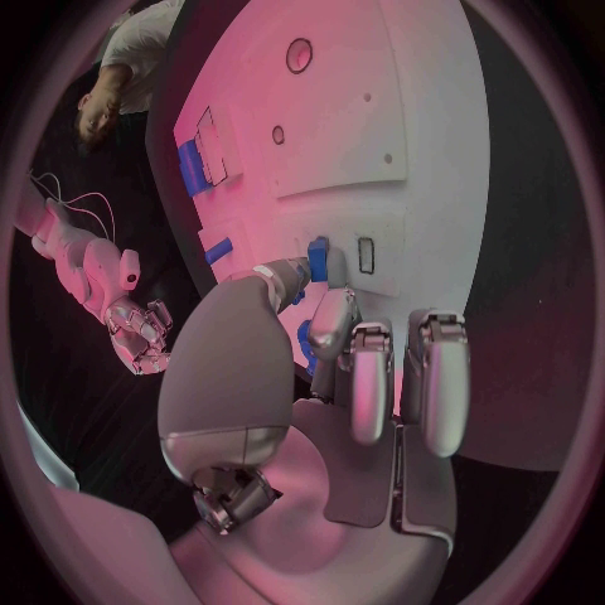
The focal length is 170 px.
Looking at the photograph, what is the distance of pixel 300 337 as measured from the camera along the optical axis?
222mm

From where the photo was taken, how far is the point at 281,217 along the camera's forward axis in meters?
0.152

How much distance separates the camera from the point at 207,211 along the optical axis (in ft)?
0.761

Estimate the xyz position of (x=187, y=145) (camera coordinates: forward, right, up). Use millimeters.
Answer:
(152, -150, 160)

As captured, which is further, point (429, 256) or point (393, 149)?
point (429, 256)

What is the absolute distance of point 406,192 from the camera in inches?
3.36

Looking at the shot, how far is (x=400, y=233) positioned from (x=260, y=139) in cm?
12.5

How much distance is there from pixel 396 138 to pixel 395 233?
0.048 m

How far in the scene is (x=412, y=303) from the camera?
0.392 feet

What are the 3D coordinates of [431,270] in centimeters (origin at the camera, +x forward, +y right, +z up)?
(9.8, 8.6, 1.8)

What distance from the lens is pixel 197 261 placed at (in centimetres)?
37.4

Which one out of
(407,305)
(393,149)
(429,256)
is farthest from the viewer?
(407,305)

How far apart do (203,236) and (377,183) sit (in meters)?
0.284

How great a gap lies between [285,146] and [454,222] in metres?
0.123

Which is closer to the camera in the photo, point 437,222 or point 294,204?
point 437,222

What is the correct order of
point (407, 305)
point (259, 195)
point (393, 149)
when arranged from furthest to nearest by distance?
point (259, 195) > point (407, 305) > point (393, 149)

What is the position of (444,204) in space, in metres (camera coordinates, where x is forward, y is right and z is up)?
(0.074, 0.081, 0.046)

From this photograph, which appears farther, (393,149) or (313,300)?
(313,300)

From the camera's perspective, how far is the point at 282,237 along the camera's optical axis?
0.534 ft

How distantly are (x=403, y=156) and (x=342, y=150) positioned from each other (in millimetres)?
38

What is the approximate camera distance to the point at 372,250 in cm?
11.4

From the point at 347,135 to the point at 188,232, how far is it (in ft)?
1.258

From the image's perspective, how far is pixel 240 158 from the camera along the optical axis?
0.481 ft
